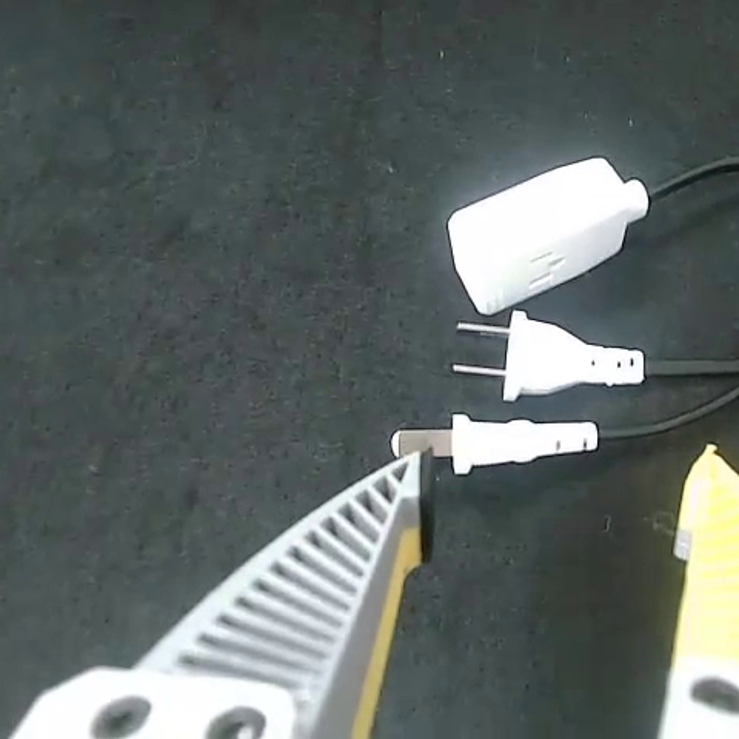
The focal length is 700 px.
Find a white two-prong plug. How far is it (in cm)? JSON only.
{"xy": [547, 361], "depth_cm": 19.1}
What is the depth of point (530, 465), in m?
0.19
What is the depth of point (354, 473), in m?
0.19
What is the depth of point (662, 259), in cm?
21.1
